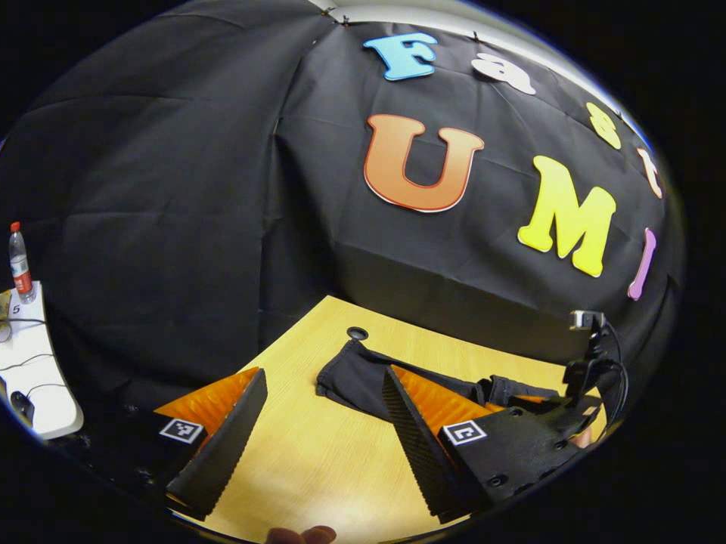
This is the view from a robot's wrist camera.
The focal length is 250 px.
[INFO] pixel (299, 391) distance from viewpoint: 32 cm
[INFO] distance camera to pixel (395, 325): 62 cm
[INFO] measured distance pixel (294, 406) to pixel (144, 208): 55 cm
[INFO] distant one of pixel (144, 208), pixel (483, 176): pixel (483, 176)
